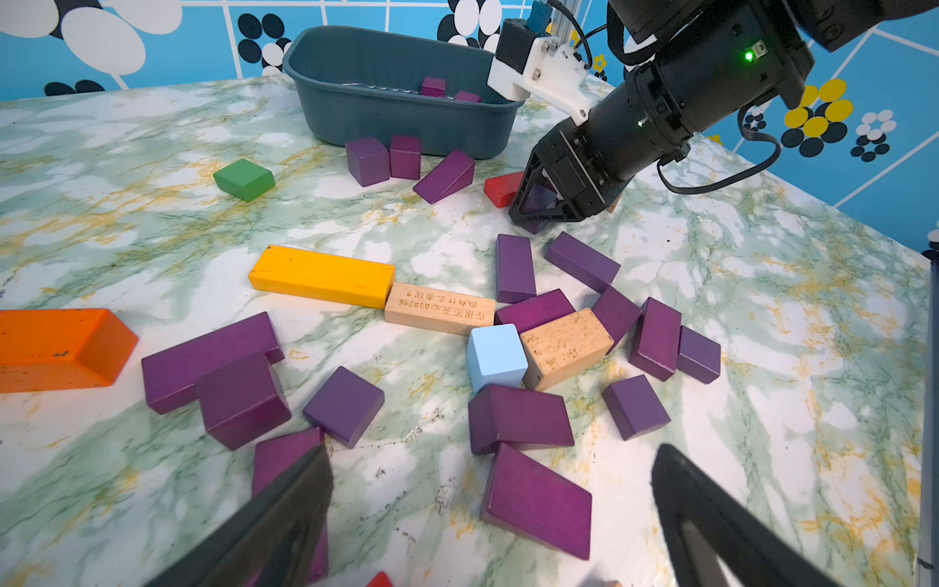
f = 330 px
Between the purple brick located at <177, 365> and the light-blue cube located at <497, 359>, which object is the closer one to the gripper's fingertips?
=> The light-blue cube.
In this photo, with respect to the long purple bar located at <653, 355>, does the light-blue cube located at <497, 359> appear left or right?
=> Left.
